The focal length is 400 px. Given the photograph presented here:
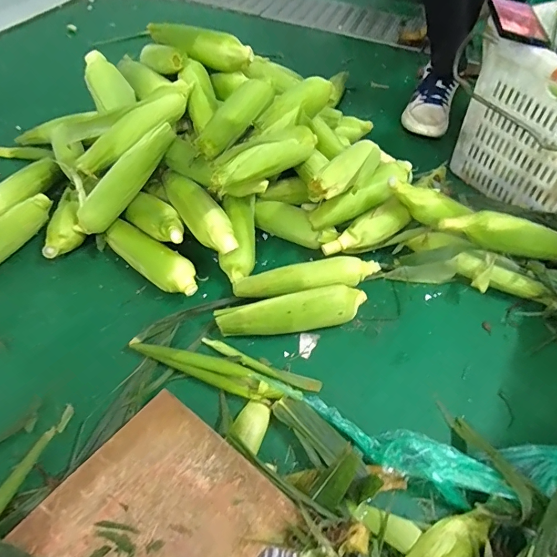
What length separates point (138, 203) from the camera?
0.69 metres

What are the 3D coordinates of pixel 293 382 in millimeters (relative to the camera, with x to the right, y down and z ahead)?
(21, 146, 561)

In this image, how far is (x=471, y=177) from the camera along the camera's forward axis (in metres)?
0.85

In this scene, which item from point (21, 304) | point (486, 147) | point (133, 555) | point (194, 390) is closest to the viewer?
point (133, 555)

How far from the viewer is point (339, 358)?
0.59 m

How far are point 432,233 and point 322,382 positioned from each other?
0.32 m

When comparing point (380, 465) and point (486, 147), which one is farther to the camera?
point (486, 147)

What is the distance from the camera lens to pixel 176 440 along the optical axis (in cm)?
47.5

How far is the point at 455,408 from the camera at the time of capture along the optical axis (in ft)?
1.80

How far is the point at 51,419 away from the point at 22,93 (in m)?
1.05

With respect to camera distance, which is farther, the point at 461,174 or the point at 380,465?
the point at 461,174

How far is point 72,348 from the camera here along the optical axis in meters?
0.58

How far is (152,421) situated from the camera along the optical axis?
1.586ft

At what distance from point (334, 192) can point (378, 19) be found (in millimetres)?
1194

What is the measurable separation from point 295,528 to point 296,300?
11.03 inches

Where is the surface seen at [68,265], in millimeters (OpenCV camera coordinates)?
(-360, -23, 682)

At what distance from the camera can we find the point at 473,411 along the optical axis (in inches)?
21.45

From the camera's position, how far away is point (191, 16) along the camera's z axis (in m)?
1.43

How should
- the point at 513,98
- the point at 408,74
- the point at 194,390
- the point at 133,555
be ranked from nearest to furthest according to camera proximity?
1. the point at 133,555
2. the point at 194,390
3. the point at 513,98
4. the point at 408,74

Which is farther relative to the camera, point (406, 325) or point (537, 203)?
point (537, 203)

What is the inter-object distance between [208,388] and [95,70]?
592 millimetres

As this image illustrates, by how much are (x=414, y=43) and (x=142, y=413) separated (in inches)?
54.61

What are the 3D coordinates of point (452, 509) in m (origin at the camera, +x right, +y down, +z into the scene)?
(0.203, 0.269, 0.465)
